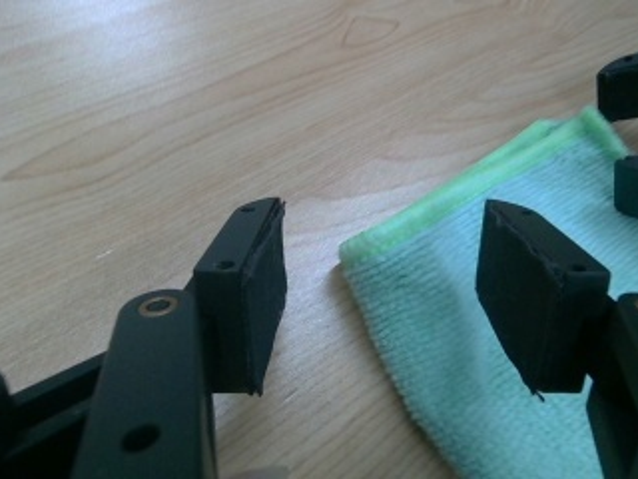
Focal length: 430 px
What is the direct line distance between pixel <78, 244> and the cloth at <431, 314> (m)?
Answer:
Roughly 0.099m
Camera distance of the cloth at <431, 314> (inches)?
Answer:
Roughly 4.2in
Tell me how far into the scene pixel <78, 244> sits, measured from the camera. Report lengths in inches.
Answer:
Roughly 5.0in
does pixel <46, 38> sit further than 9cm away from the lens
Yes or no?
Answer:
Yes
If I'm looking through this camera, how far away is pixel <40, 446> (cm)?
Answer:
Roughly 6.3cm
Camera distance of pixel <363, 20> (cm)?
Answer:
Roughly 18.4cm
